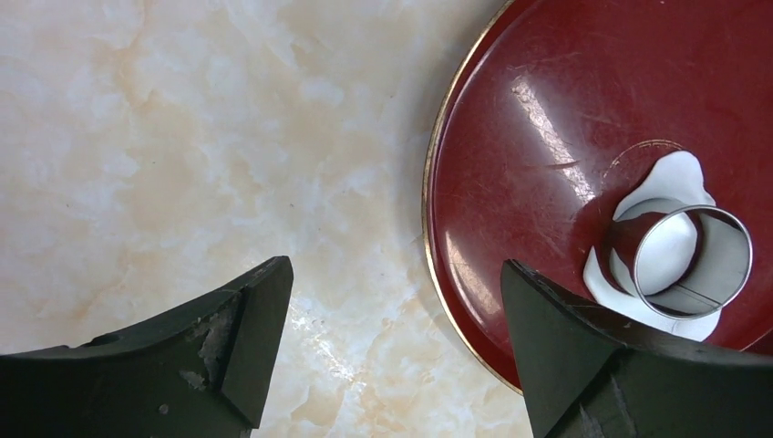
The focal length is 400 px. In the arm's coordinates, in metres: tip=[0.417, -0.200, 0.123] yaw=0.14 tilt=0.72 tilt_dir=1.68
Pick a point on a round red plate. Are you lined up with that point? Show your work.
Round red plate: pixel (600, 84)
Where the gripper would land if lowered straight down: (388, 224)
Error right in the picture ≈ 0.127 m
Error up in the picture ≈ 0.087 m
Picture right, in the arm's axes = (cos(yaw), sin(yaw)) = (cos(0.14), sin(0.14)) = (0.990, 0.140)
Picture up, in the arm's axes = (-sin(yaw), cos(yaw)) = (-0.140, 0.990)
Move = error right × picture right + error up × picture up = 0.127 × (0.990, 0.140) + 0.087 × (-0.140, 0.990) = (0.114, 0.104) m
Target = tip + move = (0.417, -0.200) + (0.114, 0.104) = (0.531, -0.096) m
Length of the move = √(0.114² + 0.104²) = 0.154 m
Lined up (within 0.02 m)? 0.154 ≥ 0.02, so no
